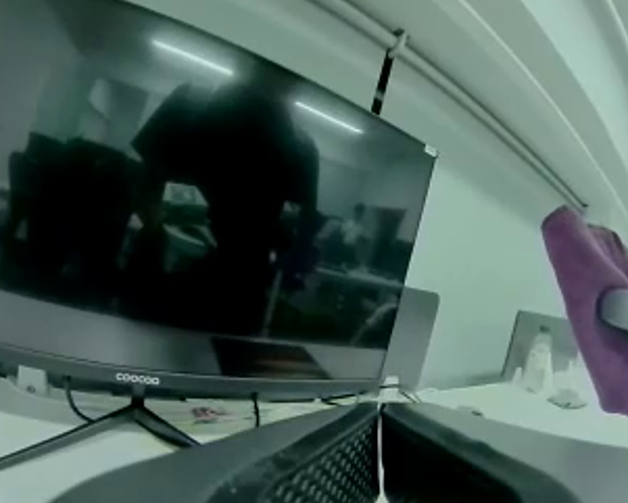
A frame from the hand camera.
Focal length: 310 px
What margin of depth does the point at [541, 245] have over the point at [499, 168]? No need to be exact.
23 centimeters
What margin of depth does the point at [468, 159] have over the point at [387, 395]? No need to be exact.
48 centimeters
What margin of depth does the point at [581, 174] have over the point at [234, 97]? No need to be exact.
104 centimeters
